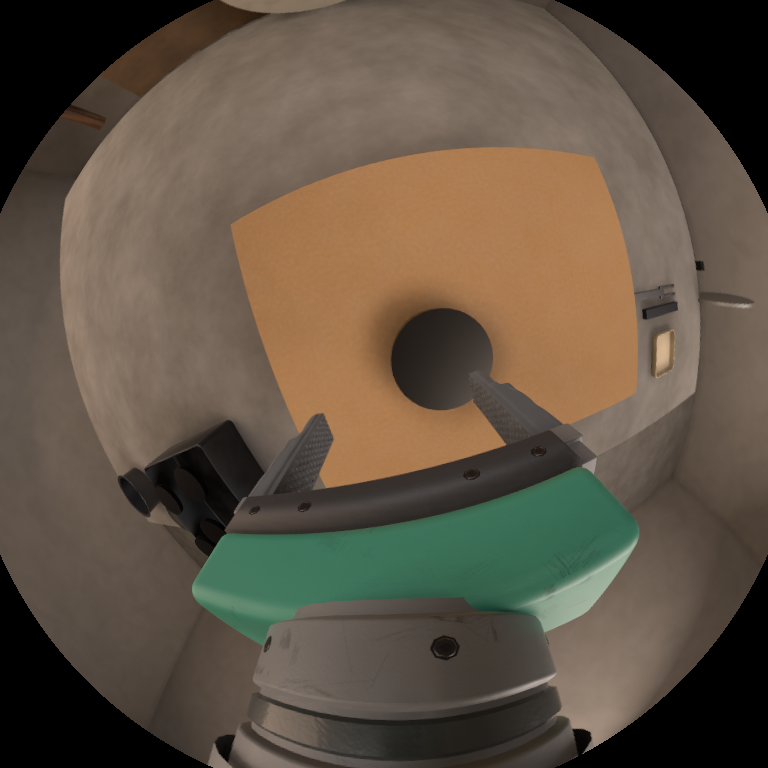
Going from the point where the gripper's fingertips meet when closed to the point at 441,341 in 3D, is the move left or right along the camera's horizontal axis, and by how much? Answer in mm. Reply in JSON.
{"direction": "right", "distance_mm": 45}

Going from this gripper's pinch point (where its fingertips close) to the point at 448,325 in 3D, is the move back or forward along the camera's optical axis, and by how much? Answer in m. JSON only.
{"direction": "forward", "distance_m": 0.047}

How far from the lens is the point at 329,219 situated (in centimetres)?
22.8

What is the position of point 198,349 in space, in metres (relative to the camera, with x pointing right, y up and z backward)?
(-0.437, 0.081, -0.482)

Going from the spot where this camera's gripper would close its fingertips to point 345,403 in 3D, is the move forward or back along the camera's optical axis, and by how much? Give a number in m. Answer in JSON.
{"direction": "forward", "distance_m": 0.105}

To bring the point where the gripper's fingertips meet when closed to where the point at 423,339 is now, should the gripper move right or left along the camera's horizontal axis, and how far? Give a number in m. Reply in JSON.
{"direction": "right", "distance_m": 0.027}

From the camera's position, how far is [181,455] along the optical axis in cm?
57.8

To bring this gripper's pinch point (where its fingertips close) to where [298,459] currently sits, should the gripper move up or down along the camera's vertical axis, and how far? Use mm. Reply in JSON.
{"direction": "down", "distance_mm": 24}

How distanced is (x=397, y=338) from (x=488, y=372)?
0.099 metres

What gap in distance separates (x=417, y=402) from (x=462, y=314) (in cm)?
9.9

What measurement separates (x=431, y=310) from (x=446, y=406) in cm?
9.9

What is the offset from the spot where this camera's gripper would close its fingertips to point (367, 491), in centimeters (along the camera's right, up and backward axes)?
(-1.6, -1.4, 11.5)

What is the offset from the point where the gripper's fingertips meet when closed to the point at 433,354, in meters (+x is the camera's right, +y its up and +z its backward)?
(0.037, 0.046, -0.056)

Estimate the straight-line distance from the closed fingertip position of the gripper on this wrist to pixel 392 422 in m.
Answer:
0.114

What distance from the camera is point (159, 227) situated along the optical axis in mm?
384

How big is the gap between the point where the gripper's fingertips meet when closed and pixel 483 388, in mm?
65

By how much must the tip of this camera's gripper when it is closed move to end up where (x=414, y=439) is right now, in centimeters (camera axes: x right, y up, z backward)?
(2.6, -4.9, -11.6)

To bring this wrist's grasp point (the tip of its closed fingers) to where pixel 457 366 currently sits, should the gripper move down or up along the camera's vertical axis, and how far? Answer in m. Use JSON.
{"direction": "up", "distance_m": 0.035}

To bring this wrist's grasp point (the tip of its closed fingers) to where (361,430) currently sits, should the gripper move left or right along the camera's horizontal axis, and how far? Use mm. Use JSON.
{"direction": "left", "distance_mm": 38}

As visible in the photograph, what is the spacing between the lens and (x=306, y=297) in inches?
10.04
